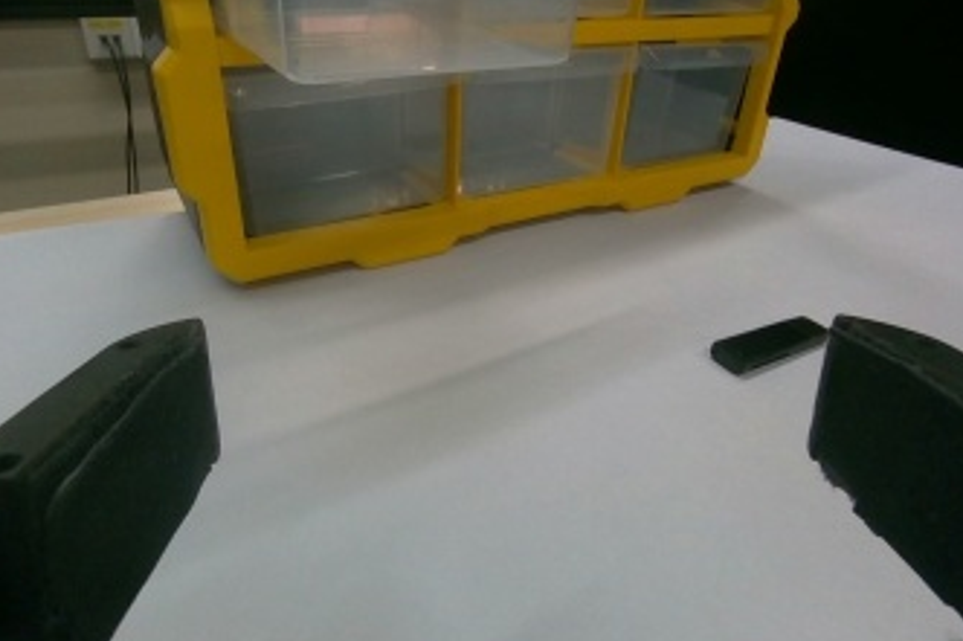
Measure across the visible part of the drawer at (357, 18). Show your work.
Real size ≈ 13.8 cm
Edges: (218, 18), (575, 18)
Size in pixels = 575 - 218 = 357 px
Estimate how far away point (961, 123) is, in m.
0.678
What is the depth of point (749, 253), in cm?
37.9
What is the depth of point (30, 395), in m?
0.246
